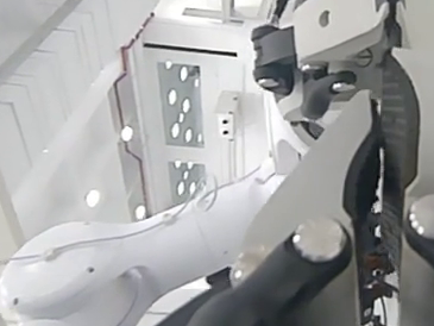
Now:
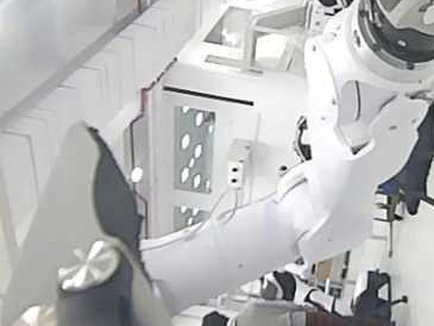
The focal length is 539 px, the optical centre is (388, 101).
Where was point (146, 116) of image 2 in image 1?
[129, 75]
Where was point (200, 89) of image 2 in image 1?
[181, 44]
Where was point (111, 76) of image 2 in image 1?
[88, 37]
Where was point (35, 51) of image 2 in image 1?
[4, 16]
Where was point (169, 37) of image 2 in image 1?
out of view
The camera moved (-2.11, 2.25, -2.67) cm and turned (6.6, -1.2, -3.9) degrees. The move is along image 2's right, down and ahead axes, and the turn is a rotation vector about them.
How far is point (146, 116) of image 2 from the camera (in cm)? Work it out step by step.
Match in image 1: (129, 75)
Lens distortion: too large to triangulate
Depth ≈ 579.5 cm
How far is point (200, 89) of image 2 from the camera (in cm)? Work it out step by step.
Match in image 1: (181, 44)
Lens distortion: small
Corrected for the turn = (181, 44) rotated by (-6.6, 1.2, 3.9) degrees = (197, 93)
Disparity in y = 93 - 89 = 4 px, too small to triangulate
Depth ≈ 578.8 cm
